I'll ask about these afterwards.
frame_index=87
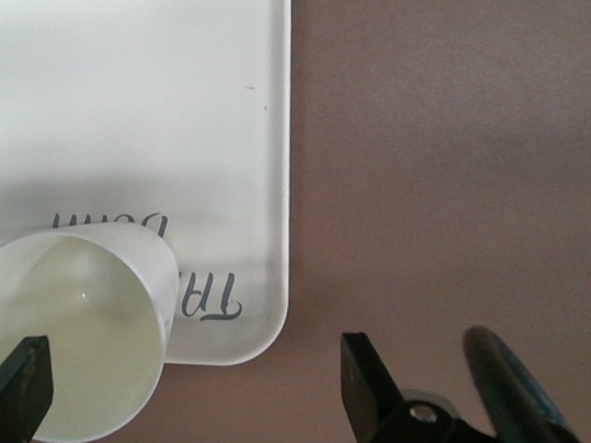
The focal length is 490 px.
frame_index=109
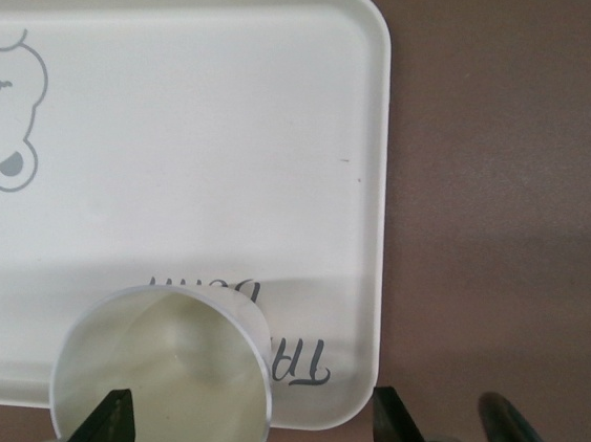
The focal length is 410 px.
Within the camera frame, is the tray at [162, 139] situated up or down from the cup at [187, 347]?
Up
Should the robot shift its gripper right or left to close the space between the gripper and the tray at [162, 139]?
Left
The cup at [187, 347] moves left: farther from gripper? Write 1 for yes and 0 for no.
1
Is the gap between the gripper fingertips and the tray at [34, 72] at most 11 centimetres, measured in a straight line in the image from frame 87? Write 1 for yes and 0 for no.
0
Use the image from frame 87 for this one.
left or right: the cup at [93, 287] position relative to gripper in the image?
Left
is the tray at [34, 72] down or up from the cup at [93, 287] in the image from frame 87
Up
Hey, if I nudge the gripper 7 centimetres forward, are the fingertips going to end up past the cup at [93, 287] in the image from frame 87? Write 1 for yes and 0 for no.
0
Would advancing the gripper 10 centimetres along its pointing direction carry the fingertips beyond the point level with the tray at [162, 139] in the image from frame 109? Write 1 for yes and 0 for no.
1
